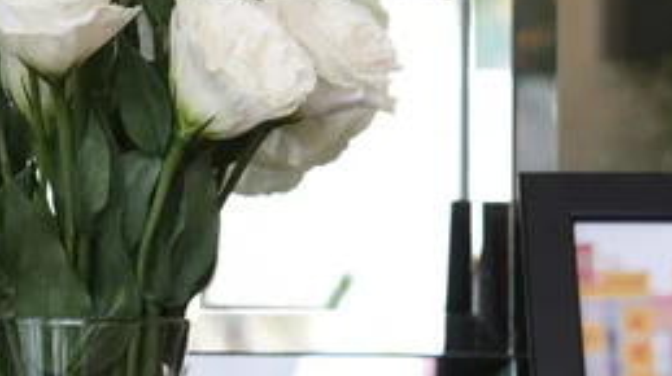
The bouquet of white flowers at x=84, y=169 and the green leaf at x=190, y=239 sit about 5.2 cm from each other.
